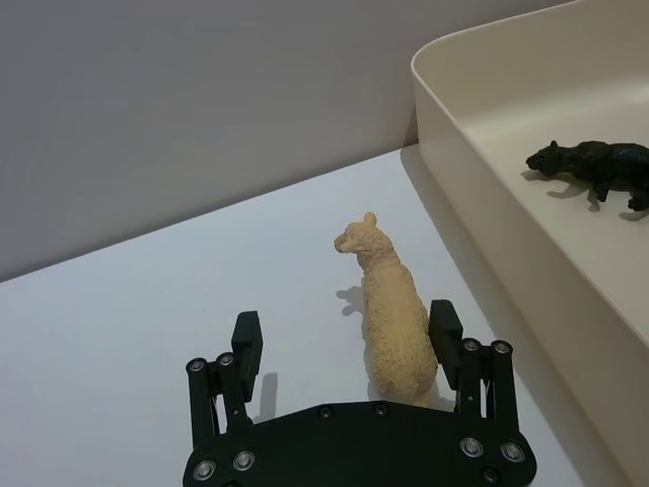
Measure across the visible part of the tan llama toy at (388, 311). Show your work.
Real span ~ 2.7 cm
Endpoints: (363, 318), (421, 303)
Span in pixels = sqrt((421 - 363)**2 + (318 - 303)**2) = 60 px
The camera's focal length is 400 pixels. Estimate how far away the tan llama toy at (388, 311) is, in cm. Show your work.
Distance = focal length * real span / span in pixels = 400 * 2.7 / 60 = 18.0 cm
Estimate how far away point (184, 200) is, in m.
0.31
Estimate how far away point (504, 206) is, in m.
0.18
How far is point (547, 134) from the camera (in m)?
0.32
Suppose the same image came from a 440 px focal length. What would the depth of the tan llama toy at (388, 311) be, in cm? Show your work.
Distance = focal length * real span / span in pixels = 440 * 2.7 / 60 = 19.8 cm
